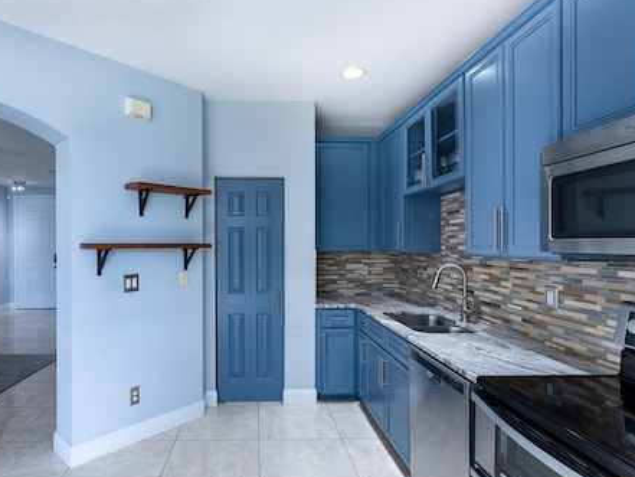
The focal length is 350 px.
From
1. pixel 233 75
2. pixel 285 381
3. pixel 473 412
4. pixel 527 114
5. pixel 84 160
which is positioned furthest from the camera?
pixel 285 381

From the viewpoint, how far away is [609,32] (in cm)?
143

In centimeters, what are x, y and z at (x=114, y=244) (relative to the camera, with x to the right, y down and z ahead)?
(-131, 4, 210)

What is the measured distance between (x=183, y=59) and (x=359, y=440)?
2.94 meters

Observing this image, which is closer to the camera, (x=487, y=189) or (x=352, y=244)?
(x=487, y=189)

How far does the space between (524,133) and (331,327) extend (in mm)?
2052

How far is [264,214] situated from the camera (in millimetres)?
3080

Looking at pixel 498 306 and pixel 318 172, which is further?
pixel 318 172

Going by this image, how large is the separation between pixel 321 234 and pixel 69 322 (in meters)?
2.24

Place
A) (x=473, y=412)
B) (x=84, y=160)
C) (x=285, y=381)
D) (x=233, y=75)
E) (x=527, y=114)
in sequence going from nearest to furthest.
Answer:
(x=473, y=412)
(x=527, y=114)
(x=84, y=160)
(x=233, y=75)
(x=285, y=381)

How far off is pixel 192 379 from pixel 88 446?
32.0 inches

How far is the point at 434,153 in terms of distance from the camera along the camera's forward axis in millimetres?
2671

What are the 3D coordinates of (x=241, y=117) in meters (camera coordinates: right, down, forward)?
(-0.69, -1.04, 3.03)

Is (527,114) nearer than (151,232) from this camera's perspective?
Yes

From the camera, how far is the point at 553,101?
1.66 meters

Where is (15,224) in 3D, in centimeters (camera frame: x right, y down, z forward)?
(-657, -31, 691)

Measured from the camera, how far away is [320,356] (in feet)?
10.3

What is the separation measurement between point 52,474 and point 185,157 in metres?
2.30

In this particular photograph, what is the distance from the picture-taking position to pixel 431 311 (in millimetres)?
2941

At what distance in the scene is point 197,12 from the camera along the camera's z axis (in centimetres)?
184

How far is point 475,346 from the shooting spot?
192cm

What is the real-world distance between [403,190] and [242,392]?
2270 millimetres

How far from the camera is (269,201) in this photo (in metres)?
3.09
